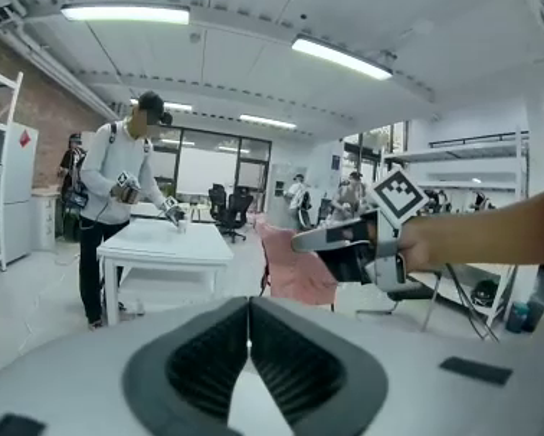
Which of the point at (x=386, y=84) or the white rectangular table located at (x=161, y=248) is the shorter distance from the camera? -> It's the white rectangular table located at (x=161, y=248).
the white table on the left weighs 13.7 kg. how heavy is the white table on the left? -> 13.7 kg
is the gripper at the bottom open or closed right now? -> it looks closed, with the tips of its two black fingers together.
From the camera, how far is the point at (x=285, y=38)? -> Close to 1.73 meters.
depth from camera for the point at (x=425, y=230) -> 0.27 meters from the camera.
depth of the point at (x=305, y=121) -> Its depth is about 4.16 meters.
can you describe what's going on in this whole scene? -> it's a bright workshop or lab-style room with white tables, shelves, office chairs and ceiling lights. a person in a cap and light top stands at a white table on the left using handheld devices, and more people are in the background. someone's arm reaches in from the right, in front of a chair draped with something pinkish-red.
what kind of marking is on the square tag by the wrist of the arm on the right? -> it has a blocky black and white pattern, like a fiducial marker.
